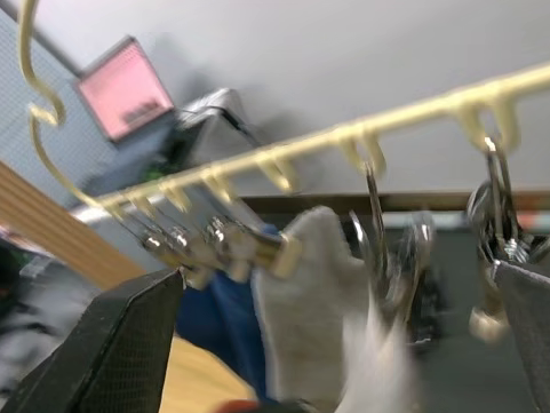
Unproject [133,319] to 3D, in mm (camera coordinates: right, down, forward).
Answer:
(-24, 19, 77)

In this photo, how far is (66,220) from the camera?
434 mm

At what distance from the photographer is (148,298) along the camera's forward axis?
0.085 meters

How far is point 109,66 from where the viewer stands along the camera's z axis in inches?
47.47

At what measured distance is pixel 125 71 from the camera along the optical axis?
46.75 inches

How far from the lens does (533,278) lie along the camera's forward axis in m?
0.085

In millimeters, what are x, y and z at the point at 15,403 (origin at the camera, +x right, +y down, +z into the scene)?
(-35, 27, 61)

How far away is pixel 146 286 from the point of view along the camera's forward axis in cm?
8.7

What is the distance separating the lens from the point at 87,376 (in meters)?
0.062

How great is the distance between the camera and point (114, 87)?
123.6 centimetres

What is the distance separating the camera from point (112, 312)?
75 millimetres

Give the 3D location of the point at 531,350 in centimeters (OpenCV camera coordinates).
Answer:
(5.1, 2.9, 8.4)
